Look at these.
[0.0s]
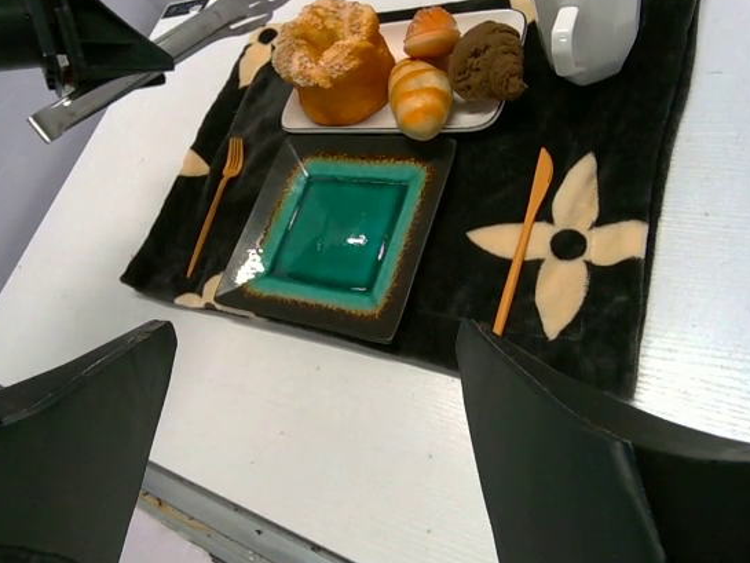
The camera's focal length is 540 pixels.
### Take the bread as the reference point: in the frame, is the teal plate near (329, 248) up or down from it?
down

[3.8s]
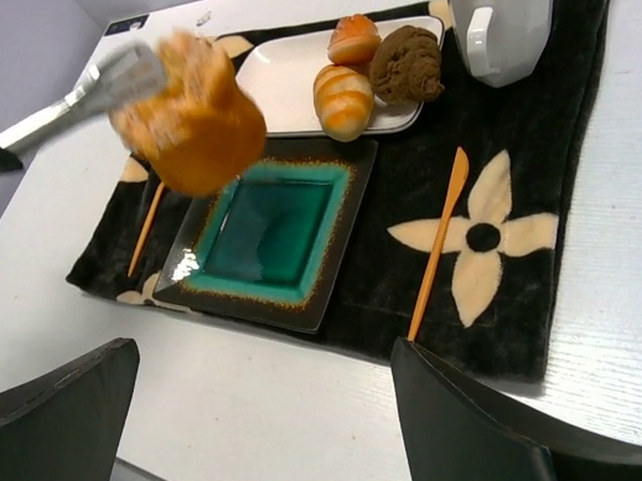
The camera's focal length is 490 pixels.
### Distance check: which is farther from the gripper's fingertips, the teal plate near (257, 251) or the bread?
the teal plate

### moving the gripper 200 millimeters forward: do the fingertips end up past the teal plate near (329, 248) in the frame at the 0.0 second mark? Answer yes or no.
no

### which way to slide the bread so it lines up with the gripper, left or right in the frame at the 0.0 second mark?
left

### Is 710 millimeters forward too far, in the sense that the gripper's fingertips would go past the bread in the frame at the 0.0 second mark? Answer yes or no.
yes

